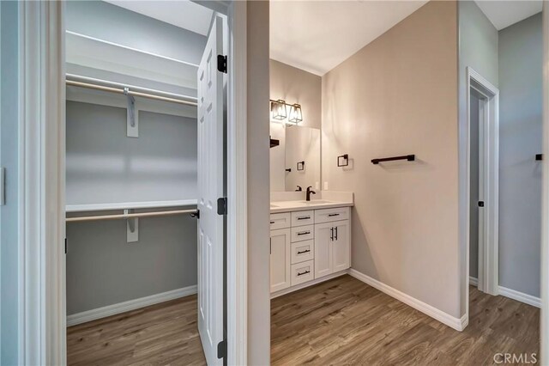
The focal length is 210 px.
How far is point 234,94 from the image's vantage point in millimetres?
1033

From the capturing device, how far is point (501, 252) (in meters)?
2.19

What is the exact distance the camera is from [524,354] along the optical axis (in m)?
1.44

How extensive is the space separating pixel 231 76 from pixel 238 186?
535 mm

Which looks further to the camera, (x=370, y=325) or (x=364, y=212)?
(x=364, y=212)

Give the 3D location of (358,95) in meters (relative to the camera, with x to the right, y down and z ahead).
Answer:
(1.01, -1.04, 2.56)

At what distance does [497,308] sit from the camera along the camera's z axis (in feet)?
6.41

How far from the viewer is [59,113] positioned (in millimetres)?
730

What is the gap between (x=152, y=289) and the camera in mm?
2043

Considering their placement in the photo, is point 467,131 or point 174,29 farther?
point 174,29

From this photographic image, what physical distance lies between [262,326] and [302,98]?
2.65m

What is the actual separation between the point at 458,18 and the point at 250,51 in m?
1.80

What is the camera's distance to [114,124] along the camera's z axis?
188 centimetres

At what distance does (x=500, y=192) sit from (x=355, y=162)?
1428 mm

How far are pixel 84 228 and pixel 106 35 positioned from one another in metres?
1.65

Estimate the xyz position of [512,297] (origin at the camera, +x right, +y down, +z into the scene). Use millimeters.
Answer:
(2332, 1122, 2104)

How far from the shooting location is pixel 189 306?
2020 mm

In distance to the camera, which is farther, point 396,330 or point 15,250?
point 396,330

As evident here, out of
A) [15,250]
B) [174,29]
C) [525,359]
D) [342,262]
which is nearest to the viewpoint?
[15,250]

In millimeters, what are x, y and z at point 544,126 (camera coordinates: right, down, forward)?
(1052, -219, 837)

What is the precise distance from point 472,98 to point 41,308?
148 inches

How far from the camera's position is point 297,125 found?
9.61 ft

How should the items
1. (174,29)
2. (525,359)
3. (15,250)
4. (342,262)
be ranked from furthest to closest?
(342,262), (174,29), (525,359), (15,250)
